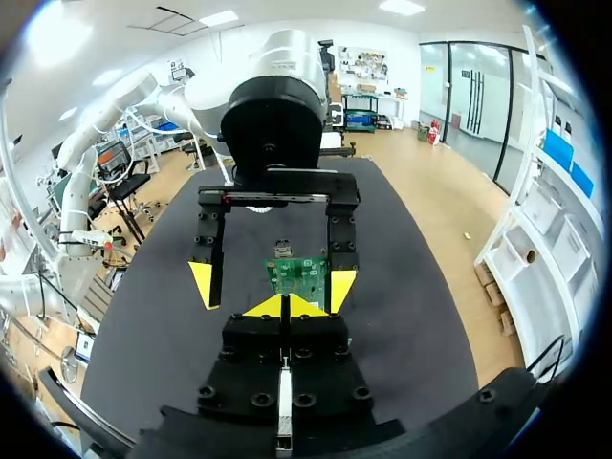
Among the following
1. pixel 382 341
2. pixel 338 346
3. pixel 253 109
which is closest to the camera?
pixel 338 346

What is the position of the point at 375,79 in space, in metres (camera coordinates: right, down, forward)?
(1.560, -2.723, 2.901)

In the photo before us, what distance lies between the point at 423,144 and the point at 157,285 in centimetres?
384.4

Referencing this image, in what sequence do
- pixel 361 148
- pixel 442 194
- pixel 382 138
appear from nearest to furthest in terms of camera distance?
pixel 442 194
pixel 361 148
pixel 382 138

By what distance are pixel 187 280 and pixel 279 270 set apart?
0.820 ft

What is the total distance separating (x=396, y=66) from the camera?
8.800ft

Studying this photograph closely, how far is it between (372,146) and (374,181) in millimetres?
2548

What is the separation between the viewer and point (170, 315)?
0.906ft

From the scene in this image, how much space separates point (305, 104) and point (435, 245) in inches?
61.28

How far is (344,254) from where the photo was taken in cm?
14.0

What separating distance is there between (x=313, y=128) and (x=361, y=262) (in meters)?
0.281

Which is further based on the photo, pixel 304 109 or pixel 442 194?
pixel 442 194

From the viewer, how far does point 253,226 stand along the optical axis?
0.441m

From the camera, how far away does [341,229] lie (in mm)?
150

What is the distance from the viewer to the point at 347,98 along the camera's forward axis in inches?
119.68

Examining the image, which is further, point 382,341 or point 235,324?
point 382,341

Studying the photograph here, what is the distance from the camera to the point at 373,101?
3082 millimetres

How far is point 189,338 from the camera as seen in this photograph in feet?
0.804

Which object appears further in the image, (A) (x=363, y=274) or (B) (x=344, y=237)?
(A) (x=363, y=274)

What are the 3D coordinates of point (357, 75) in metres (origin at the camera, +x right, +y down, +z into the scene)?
(1.171, -2.714, 2.843)

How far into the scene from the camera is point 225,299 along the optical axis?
30.4 centimetres

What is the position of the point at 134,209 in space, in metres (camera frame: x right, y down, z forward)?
(-1.866, -0.150, 1.830)

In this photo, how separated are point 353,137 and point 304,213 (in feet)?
10.192
